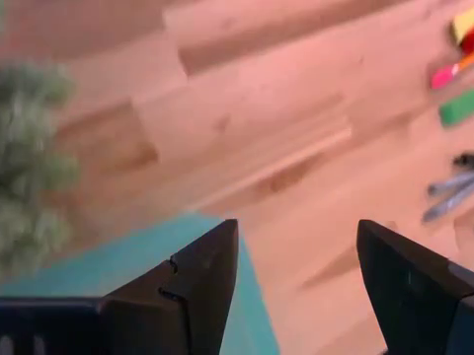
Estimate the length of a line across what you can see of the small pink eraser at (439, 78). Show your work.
Physical size ~ 2.8 cm
Edges: (430, 85), (454, 69)
Apparent size = sqrt((454 - 430)**2 + (85 - 69)**2) = 29 px
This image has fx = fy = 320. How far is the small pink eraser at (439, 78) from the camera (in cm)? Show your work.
Distance = focal length * physical size / apparent size = 320 * 2.8 / 29 = 30.9 cm
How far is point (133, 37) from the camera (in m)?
0.20
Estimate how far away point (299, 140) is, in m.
0.26
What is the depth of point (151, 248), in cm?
22.9
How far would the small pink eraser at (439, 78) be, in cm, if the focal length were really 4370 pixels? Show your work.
Distance = focal length * physical size / apparent size = 4370 * 2.8 / 29 = 421.9 cm
